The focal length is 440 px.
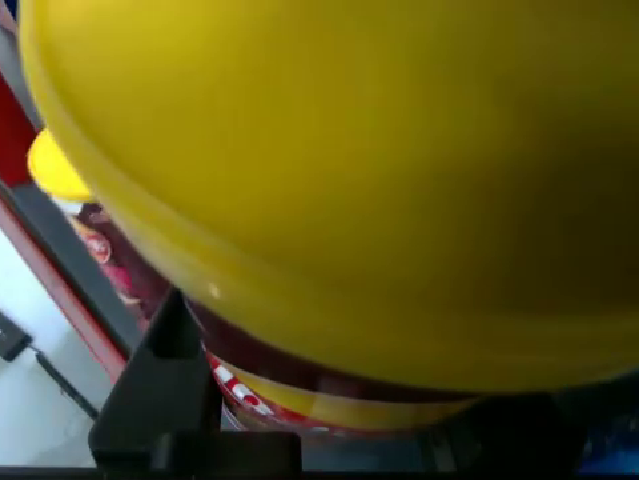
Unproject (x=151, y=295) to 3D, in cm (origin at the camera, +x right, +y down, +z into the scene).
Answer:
(-9.9, 3.3, 24.5)

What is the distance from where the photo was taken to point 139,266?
0.229m

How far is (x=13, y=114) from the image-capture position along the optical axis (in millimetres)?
396

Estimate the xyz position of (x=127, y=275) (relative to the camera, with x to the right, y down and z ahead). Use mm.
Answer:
(-108, 20, 234)

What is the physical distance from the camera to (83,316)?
38.4cm

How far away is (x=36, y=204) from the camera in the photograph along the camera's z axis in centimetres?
46.9

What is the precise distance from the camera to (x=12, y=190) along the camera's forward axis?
0.472 m

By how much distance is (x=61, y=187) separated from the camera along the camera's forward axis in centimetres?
17.7

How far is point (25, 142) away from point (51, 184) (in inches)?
12.52

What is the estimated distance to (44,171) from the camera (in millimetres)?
183

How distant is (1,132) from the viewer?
1.317 ft
